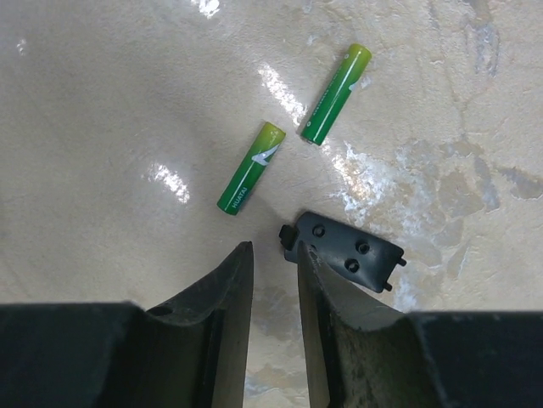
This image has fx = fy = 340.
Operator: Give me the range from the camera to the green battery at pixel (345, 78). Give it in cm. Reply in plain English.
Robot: Close to 13.7 centimeters.
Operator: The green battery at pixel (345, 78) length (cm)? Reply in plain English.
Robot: Looks like 4.3 centimeters.
